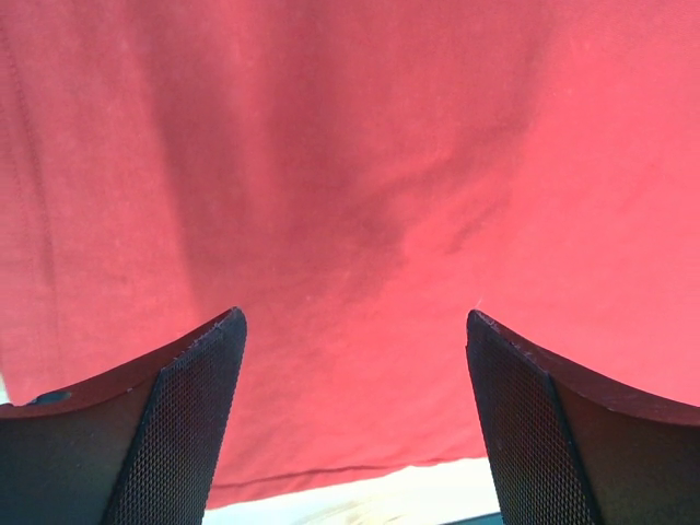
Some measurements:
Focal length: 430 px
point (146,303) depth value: 17.5cm.
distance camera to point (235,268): 17.6cm.
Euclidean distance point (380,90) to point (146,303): 12.6cm.
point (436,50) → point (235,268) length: 11.4cm.
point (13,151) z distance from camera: 14.2cm.
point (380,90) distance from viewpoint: 15.5cm.
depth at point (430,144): 16.8cm.
